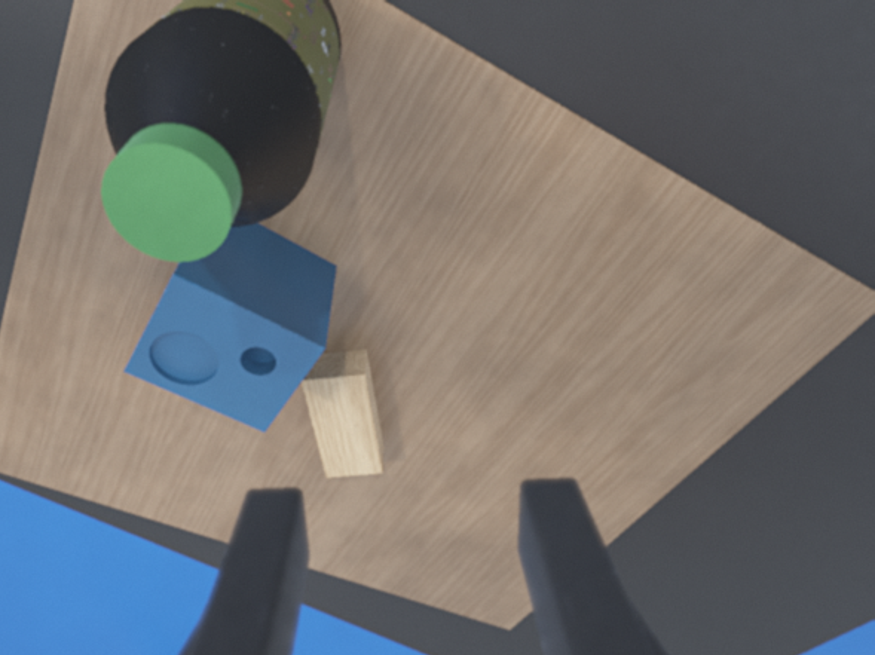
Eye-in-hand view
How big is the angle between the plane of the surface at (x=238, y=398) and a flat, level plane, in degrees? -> 0
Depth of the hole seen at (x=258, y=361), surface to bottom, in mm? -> 10
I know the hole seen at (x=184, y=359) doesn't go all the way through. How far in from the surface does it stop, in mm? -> 4
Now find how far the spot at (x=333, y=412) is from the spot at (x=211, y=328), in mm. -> 114
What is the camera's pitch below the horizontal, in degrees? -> 55
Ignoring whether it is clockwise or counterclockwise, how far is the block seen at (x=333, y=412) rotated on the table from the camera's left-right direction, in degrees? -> 85
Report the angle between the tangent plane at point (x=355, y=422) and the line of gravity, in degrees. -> 90
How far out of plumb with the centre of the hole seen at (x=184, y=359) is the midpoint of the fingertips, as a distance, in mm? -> 141
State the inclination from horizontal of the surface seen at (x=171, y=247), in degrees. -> 0
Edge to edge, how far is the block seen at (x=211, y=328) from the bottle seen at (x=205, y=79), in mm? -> 50
